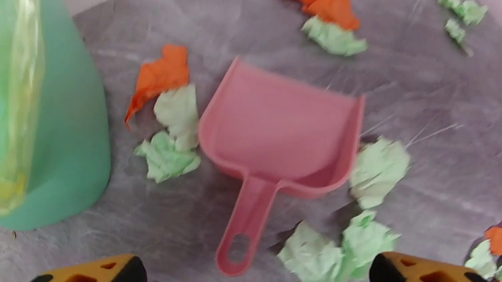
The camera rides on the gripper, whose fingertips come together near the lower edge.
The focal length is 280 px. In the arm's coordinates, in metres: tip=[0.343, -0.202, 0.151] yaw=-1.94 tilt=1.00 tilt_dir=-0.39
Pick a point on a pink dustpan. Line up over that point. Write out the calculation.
Pink dustpan: at (279, 133)
Spot straight below the gripper: (258, 275)
Error right in the picture ~ 0.019 m
Error up in the picture ~ 0.130 m
Picture right, in the arm's axes = (cos(yaw), sin(yaw)) = (cos(-1.94), sin(-1.94)) = (-0.361, -0.933)
Picture up, in the arm's axes = (-sin(yaw), cos(yaw)) = (0.933, -0.361)
Move = error right * picture right + error up * picture up = 0.019 * (-0.361, -0.933) + 0.130 * (0.933, -0.361) = (0.114, -0.065) m
Goal = tip + move = (0.343, -0.202) + (0.114, -0.065) = (0.457, -0.267) m
Distance to move = sqrt(0.114**2 + (-0.065)**2) = 0.131 m
Lined up before the move (within 0.02 m)? 0.131 >= 0.02, so no
